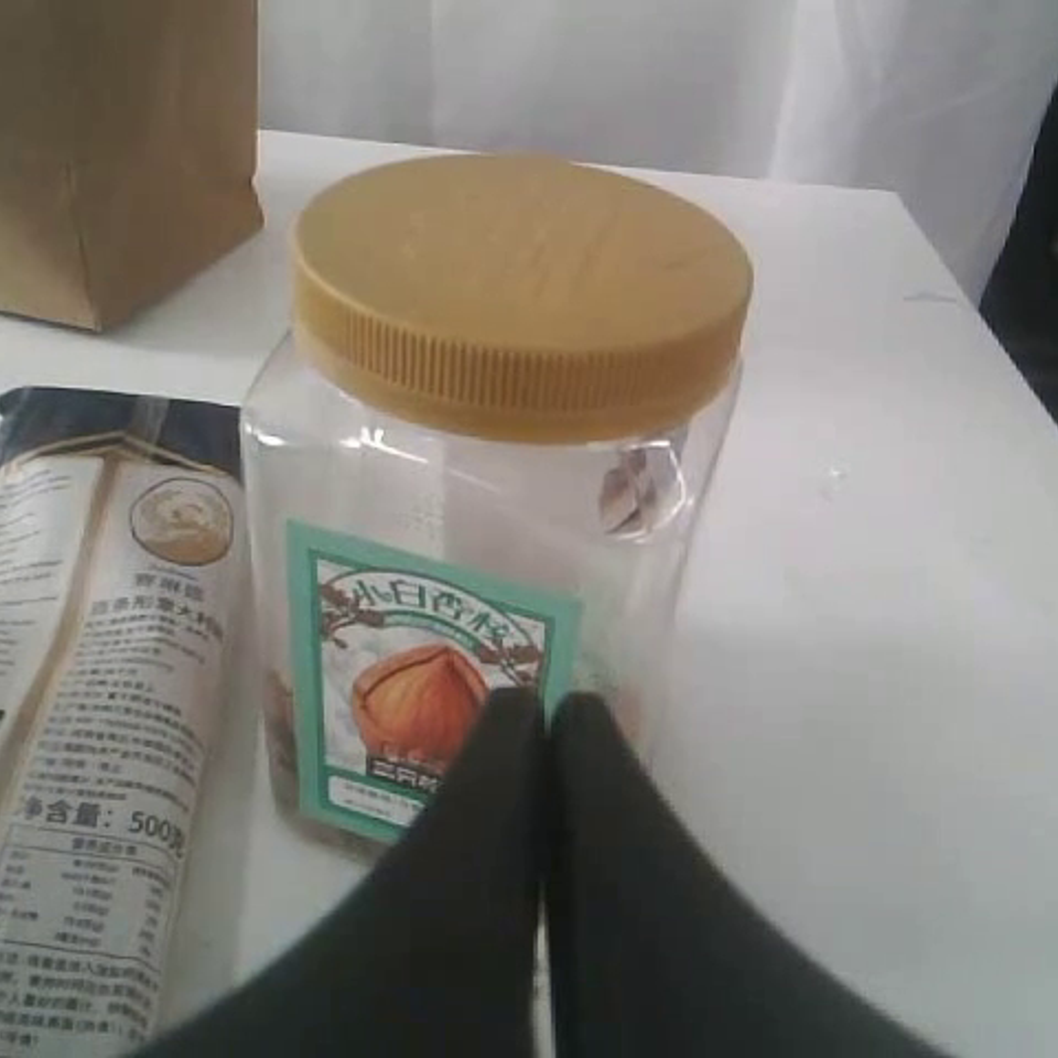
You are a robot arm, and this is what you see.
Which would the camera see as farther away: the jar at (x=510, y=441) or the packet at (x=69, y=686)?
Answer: the packet
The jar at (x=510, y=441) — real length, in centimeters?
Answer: roughly 16.4 centimeters
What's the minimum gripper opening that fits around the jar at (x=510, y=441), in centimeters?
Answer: roughly 9.0 centimeters
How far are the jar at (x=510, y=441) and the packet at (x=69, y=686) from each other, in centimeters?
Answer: roughly 16.3 centimeters
